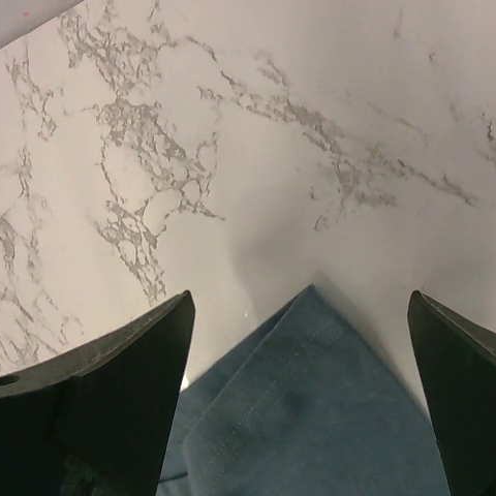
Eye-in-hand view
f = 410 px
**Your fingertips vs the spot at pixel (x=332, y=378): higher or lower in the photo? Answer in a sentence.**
In the photo, the fingertips appear higher than the spot at pixel (x=332, y=378).

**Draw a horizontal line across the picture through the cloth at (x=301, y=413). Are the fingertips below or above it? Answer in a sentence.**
The fingertips appear above the cloth at (x=301, y=413) in the picture.

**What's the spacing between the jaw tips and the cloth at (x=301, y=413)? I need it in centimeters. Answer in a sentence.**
The cloth at (x=301, y=413) lies roughly 5.5cm from the fingertips.

